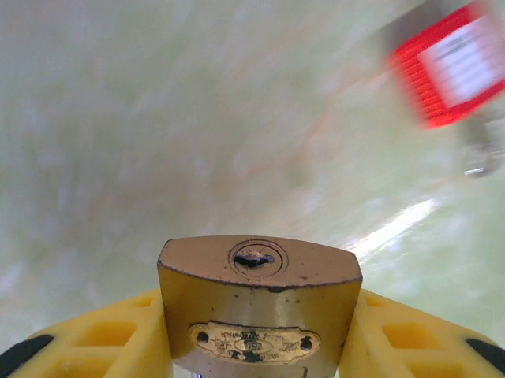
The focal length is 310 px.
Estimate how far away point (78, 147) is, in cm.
14.6
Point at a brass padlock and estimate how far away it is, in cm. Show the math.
Location: (260, 307)
Edge pixels: (164, 306), (354, 306)
Span in pixels = 354 - 164 = 190 px
Actual span ~ 4.6 cm
Distance from the camera = focal length * actual span / span in pixels = 310 * 4.6 / 190 = 7.5 cm
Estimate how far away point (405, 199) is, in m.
0.169
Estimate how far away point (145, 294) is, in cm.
8.4
